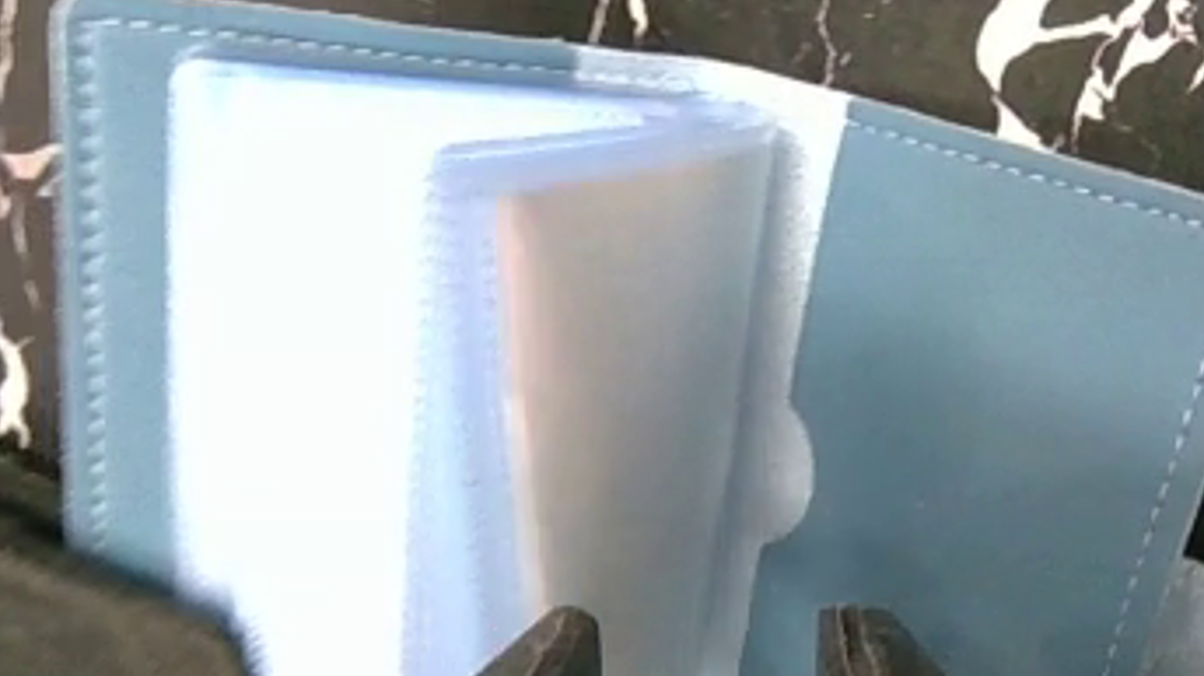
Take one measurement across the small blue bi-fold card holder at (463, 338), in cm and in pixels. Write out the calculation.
Real size ≈ 13.4 cm
Opposite edges: (64, 380), (1190, 520)
Size in pixels = √((1190 - 64)² + (520 - 380)²) = 1135 px
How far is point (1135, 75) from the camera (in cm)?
16.0
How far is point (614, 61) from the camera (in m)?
0.178
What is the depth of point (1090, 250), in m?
0.159
